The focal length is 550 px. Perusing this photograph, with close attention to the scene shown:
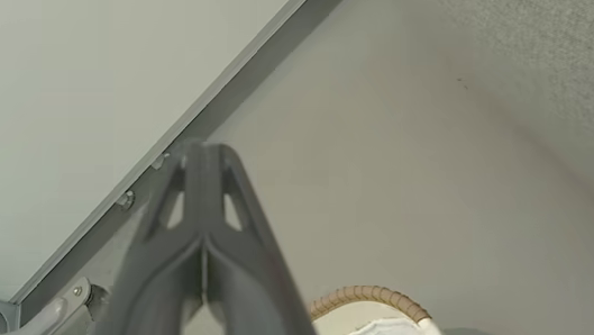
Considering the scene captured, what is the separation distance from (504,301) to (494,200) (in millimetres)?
92

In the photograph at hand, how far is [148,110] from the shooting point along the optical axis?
0.799m

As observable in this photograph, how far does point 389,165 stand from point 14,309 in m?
0.727

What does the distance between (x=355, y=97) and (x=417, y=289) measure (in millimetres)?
257

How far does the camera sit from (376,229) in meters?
0.626

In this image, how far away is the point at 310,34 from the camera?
0.829 metres

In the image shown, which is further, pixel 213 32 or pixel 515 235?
pixel 213 32

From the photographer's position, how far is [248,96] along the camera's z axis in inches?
34.25

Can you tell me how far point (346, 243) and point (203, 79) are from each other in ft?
1.048

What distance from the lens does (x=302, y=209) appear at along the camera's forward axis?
27.63 inches

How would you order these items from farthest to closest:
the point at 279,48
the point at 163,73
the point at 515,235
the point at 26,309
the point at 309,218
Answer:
the point at 26,309, the point at 279,48, the point at 163,73, the point at 309,218, the point at 515,235

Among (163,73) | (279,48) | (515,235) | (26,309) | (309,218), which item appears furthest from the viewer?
(26,309)

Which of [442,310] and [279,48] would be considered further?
[279,48]

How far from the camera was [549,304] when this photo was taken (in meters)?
0.494

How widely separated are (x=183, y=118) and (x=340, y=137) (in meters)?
0.257

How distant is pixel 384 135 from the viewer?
2.187 ft

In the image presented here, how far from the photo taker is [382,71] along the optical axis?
2.321 ft

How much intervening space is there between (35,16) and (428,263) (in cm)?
53.7

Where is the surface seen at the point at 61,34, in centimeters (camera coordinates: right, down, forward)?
(-30.7, -17.4, 67.3)

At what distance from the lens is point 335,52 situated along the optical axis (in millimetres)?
777

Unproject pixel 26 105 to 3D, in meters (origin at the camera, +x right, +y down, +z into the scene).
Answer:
(-0.378, -0.085, 0.721)

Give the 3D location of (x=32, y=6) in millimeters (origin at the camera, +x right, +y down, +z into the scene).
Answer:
(-331, -202, 635)

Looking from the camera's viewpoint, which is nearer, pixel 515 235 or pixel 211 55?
pixel 515 235
